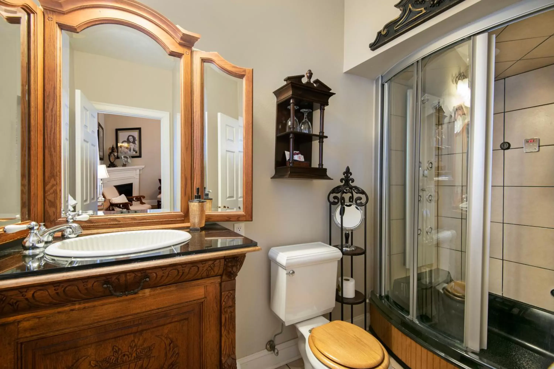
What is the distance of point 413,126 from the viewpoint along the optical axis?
169cm

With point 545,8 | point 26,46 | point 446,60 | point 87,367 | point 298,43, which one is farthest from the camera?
point 298,43

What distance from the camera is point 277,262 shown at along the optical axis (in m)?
1.54

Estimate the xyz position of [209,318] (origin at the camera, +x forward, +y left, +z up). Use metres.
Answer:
(1.00, 0.27, -0.54)

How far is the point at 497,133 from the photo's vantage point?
2.02 meters

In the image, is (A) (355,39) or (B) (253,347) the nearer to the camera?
(B) (253,347)

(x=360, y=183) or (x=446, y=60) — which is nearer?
(x=446, y=60)

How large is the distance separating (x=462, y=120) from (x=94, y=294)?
189 cm

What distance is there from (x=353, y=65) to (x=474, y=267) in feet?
5.17

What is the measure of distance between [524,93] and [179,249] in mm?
2613

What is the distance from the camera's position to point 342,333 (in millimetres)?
1295

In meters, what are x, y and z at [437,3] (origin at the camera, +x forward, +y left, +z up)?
(1.40, -0.90, 1.03)

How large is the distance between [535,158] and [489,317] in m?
1.21

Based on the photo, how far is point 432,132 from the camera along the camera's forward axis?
158 centimetres

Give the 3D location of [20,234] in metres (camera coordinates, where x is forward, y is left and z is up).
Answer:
(0.90, 0.93, -0.18)

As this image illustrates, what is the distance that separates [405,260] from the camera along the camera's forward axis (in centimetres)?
175

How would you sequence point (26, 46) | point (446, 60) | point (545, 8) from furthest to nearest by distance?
point (446, 60)
point (545, 8)
point (26, 46)

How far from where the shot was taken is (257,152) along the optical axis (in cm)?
165

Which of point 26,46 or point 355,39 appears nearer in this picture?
point 26,46

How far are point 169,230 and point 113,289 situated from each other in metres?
0.40

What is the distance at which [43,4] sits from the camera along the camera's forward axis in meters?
1.02

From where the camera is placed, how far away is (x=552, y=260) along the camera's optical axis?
1772mm

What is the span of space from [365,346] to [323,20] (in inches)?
86.5
